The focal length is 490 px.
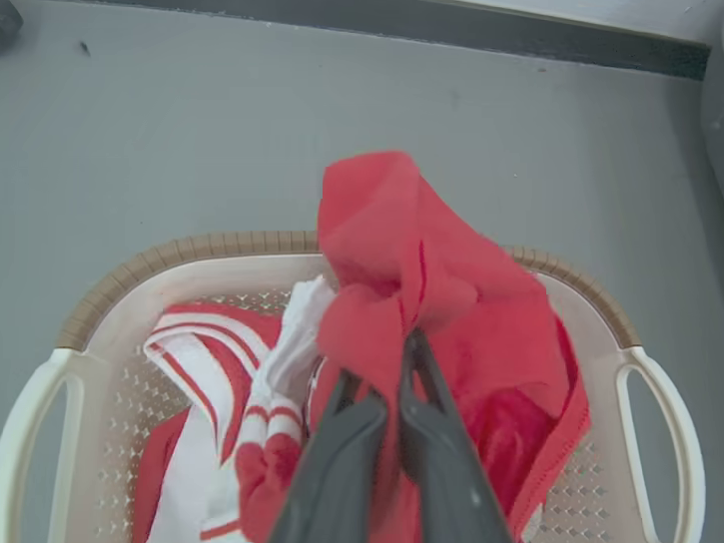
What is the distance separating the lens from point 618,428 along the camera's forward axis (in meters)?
0.27

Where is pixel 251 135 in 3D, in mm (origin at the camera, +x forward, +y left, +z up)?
(461, 99, 123)

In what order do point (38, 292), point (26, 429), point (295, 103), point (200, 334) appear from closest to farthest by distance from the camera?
point (26, 429) → point (200, 334) → point (38, 292) → point (295, 103)

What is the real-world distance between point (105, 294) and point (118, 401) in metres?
0.06

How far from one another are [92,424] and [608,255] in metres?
0.46

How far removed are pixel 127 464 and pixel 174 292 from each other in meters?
0.09

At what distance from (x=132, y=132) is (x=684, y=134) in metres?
0.59

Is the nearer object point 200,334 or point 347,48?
point 200,334

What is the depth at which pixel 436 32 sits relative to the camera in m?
0.53

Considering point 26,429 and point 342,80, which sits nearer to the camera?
point 26,429

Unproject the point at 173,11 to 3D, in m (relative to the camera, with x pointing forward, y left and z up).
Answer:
(0.501, 0.182, 0.251)

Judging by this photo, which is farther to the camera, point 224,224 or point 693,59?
point 693,59

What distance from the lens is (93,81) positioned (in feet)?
1.50

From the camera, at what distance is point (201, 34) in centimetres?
49.7

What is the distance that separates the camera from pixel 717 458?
15.94 inches

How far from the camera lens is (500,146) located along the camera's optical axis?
50.4cm

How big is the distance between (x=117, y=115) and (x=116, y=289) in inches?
11.00

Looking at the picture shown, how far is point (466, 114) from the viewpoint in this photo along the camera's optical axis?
51.2 centimetres

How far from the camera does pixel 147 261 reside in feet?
0.79

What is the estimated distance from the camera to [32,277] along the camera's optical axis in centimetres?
37.9

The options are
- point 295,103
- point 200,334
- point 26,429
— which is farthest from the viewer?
point 295,103

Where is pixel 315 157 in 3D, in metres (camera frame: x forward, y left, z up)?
(0.462, 0.042, 0.104)

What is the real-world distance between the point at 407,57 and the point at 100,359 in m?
0.44
